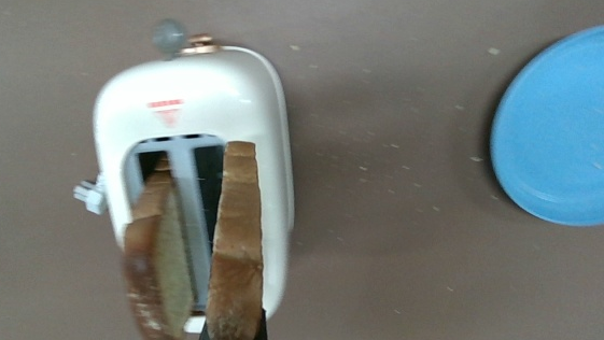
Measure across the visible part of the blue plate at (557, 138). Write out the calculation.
True span: about 17.6 cm
Edges: (546, 48), (546, 220)
Apparent span = 220 - 48 = 172 px
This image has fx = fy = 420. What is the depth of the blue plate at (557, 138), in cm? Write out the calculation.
Distance from the camera = focal length * true span / apparent span = 420 * 17.6 / 172 = 43.0 cm
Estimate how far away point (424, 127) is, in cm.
43.4
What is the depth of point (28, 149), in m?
0.475
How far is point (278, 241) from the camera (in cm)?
31.9
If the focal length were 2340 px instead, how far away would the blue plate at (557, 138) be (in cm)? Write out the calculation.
Distance from the camera = focal length * true span / apparent span = 2340 * 17.6 / 172 = 239.4 cm
